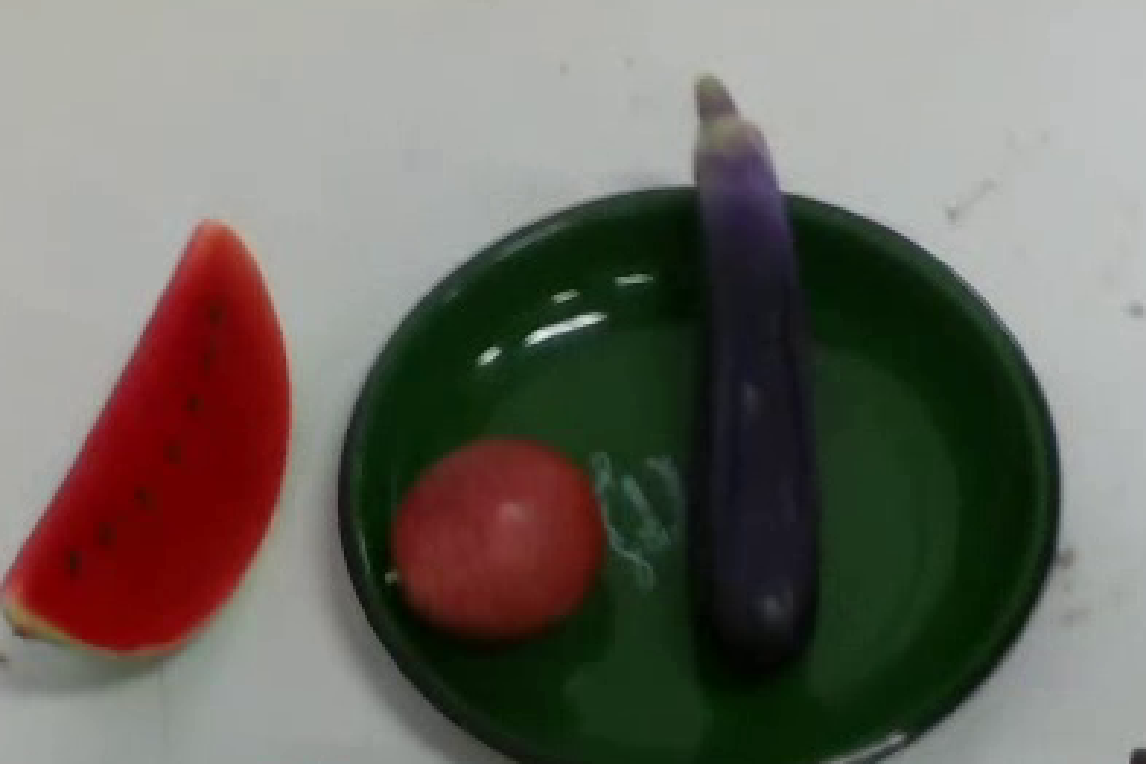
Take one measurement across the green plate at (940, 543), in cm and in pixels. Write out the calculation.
Real span ≈ 22.0 cm
Edge pixels: (339, 494), (1057, 494)
Span in pixels = 1057 - 339 = 718 px
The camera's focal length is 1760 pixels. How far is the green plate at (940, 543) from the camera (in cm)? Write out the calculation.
Depth = focal length × real span / span in pixels = 1760 × 22.0 / 718 = 53.9 cm
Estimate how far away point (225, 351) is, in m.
0.555
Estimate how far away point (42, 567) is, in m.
0.500
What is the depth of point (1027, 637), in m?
0.536
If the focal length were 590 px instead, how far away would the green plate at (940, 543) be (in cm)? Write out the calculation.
Depth = focal length × real span / span in pixels = 590 × 22.0 / 718 = 18.1 cm
